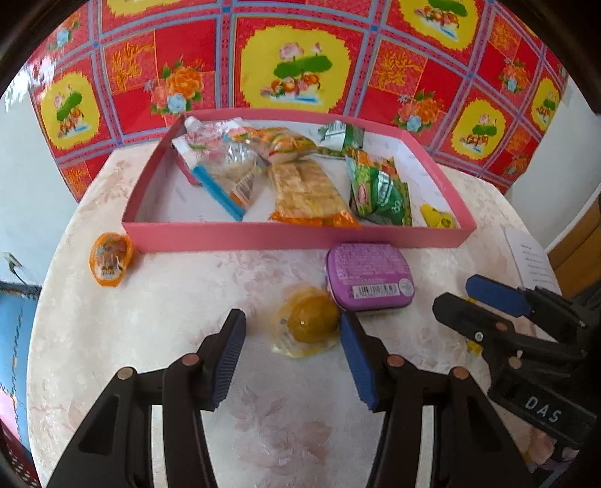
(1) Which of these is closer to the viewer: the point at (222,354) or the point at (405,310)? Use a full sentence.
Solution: In the depth comparison of the point at (222,354) and the point at (405,310), the closer one is the point at (222,354).
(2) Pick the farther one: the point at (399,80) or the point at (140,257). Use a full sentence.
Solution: Checking the point at (399,80) against the point at (140,257), the farther from the camera turns out to be the point at (399,80).
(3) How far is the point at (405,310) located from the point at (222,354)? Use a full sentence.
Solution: The distance separating the point at (405,310) and the point at (222,354) is roughly 12.2 centimetres.
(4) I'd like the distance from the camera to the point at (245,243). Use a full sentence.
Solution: Relative to the camera, the point at (245,243) sits at a depth of 14.4 centimetres.
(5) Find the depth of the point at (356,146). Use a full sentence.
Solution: The camera's distance to the point at (356,146) comes out to 20.8 centimetres.
